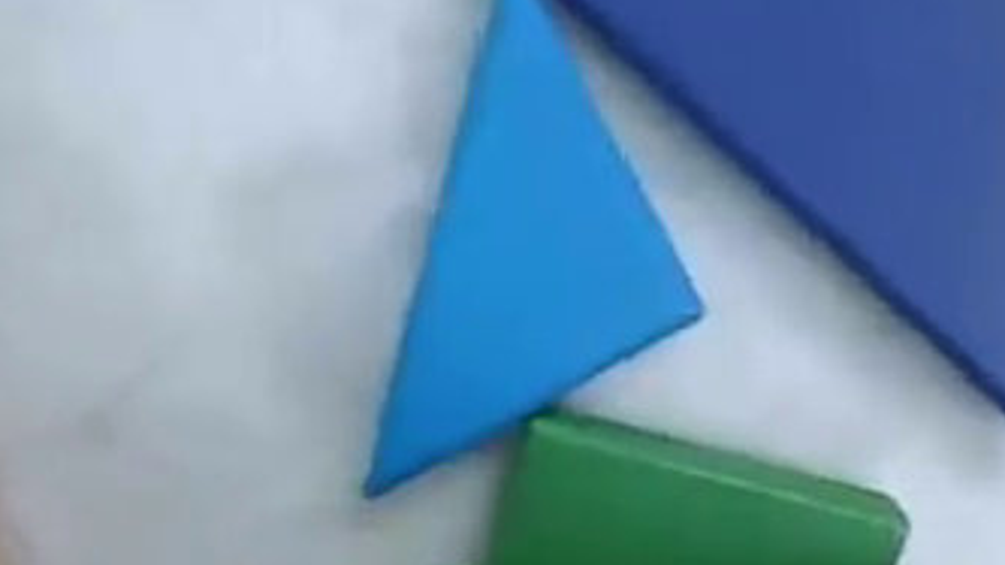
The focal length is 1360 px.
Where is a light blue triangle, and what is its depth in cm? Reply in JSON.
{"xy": [532, 249], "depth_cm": 11.8}
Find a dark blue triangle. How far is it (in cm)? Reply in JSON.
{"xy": [879, 37], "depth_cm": 11.2}
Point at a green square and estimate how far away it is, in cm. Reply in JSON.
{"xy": [683, 548], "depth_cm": 12.4}
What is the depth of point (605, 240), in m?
0.118
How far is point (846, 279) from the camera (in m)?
0.123
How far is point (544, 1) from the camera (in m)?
0.115
